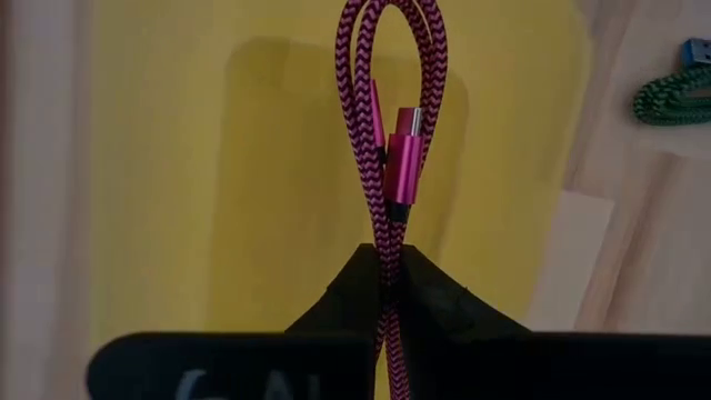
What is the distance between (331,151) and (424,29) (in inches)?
2.95

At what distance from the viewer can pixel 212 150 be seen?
0.156 metres

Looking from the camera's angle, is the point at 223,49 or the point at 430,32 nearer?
the point at 430,32

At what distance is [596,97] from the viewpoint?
0.516 feet

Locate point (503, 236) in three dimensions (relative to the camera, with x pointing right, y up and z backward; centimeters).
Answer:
(6.8, -1.5, -16.8)

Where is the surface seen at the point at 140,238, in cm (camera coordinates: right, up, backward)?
(-9.9, -1.6, -16.2)

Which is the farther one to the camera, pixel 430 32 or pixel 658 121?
pixel 658 121

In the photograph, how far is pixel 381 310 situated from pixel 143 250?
126 mm

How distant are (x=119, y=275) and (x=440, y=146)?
0.519 feet

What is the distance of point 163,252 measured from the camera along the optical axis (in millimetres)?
164

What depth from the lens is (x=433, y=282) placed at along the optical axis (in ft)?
0.260

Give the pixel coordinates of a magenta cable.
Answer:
[404, 167]

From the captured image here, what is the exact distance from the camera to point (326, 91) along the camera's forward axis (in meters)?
0.153

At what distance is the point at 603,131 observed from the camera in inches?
6.31

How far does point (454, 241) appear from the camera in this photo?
16.7cm

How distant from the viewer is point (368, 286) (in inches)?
3.02

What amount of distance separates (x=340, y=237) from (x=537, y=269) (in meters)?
0.095

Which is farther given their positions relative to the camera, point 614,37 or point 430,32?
point 614,37
